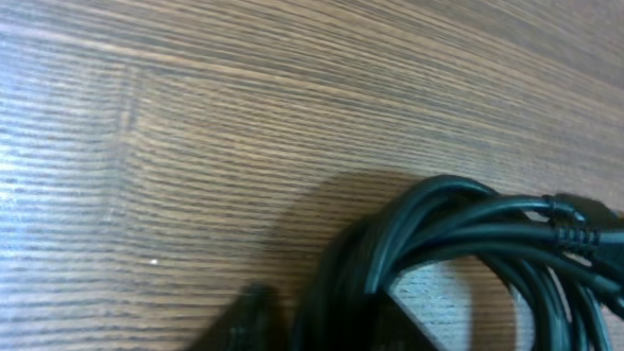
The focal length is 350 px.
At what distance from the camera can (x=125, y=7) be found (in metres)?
0.097

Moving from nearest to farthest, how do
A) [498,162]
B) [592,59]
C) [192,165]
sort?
1. [192,165]
2. [498,162]
3. [592,59]

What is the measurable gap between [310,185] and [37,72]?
0.078m

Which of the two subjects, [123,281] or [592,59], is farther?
[592,59]

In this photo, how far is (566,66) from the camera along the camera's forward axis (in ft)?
0.561

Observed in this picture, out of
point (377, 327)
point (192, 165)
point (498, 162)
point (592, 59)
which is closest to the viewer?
point (377, 327)

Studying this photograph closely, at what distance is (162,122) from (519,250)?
11.4cm

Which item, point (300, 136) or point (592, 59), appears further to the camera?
point (592, 59)

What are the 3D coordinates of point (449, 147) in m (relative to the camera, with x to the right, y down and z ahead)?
(0.055, -0.011, 0.135)

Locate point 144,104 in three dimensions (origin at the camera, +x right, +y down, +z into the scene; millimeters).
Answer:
(-46, -20, 96)

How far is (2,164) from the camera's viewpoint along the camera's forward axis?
8.2 cm

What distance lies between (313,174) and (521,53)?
123 mm

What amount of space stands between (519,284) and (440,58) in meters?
0.093

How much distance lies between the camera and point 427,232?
102 mm

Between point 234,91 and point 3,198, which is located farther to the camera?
point 234,91

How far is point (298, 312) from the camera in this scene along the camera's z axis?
0.103 metres

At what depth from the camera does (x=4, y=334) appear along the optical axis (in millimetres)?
79

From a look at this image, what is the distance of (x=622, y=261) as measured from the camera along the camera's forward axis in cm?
10.0

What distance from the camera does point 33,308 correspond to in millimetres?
81

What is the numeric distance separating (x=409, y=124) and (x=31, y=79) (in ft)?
0.376

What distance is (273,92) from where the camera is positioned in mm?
110

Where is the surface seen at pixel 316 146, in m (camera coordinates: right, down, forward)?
(0.002, -0.009, 0.114)

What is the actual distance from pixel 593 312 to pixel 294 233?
0.114 metres
